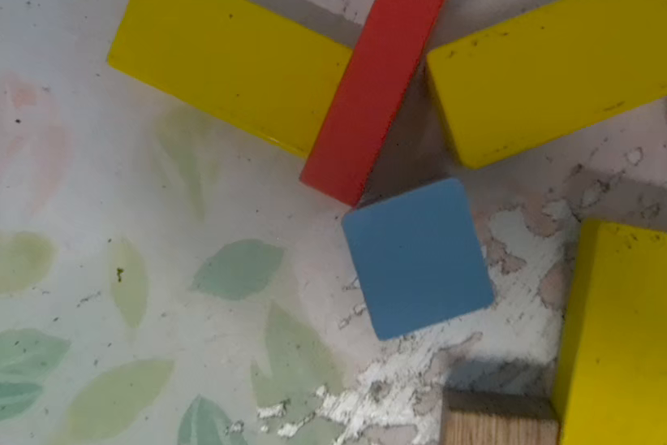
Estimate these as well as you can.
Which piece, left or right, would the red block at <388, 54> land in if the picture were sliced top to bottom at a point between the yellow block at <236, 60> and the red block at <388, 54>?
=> right
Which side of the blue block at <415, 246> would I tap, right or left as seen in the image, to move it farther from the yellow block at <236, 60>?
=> left
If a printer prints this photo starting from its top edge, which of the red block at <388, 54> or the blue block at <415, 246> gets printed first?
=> the red block
